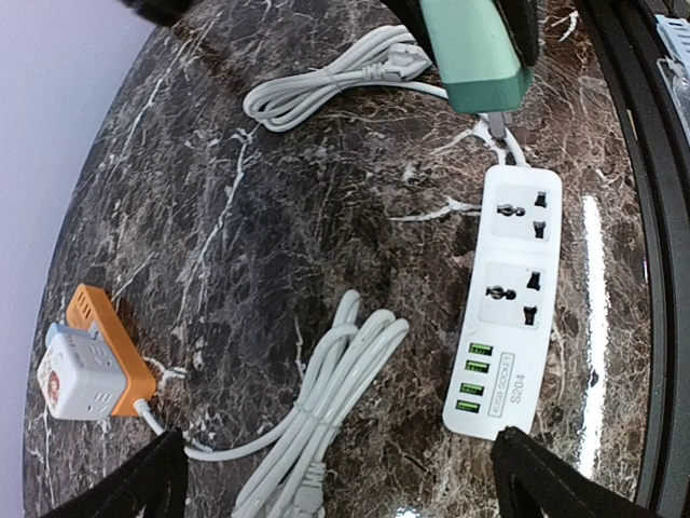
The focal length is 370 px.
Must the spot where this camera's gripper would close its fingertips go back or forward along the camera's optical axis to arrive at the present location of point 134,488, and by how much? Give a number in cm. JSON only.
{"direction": "back", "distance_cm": 3.0}

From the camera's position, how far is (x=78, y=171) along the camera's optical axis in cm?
51.9

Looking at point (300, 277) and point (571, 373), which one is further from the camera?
point (300, 277)

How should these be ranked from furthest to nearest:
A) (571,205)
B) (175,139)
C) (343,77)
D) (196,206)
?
(175,139)
(196,206)
(343,77)
(571,205)

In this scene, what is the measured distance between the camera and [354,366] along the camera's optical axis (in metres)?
0.202

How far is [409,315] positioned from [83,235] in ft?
1.468

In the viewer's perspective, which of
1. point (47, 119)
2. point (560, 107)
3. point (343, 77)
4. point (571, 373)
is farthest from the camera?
point (47, 119)

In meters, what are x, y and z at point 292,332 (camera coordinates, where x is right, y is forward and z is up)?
(-0.031, 0.262, -0.052)

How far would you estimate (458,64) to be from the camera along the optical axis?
10.8 centimetres

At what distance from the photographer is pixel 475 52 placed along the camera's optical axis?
0.332 ft

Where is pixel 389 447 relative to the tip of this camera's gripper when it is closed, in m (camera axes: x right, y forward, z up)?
(0.031, 0.118, -0.063)

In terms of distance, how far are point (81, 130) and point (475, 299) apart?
2.186 ft

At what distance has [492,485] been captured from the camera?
0.179 meters

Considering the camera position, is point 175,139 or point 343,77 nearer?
point 343,77

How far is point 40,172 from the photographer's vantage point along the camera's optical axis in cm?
45.5

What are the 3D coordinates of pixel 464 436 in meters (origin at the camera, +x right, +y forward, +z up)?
(0.077, 0.196, -0.105)

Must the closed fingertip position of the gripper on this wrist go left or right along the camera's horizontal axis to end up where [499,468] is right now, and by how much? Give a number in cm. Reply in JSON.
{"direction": "right", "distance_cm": 4.5}

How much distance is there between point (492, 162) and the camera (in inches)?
9.53

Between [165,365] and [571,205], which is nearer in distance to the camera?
[571,205]

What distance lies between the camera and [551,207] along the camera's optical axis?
18.8 cm

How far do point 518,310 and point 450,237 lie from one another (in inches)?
2.94

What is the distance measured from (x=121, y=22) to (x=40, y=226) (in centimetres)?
43.9

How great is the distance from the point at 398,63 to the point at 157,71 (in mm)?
435

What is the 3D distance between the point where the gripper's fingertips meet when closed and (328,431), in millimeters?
124

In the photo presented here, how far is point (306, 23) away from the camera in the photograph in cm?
38.1

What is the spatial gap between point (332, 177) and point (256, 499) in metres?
0.238

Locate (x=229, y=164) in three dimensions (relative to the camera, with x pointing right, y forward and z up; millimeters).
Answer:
(-105, 345, 94)
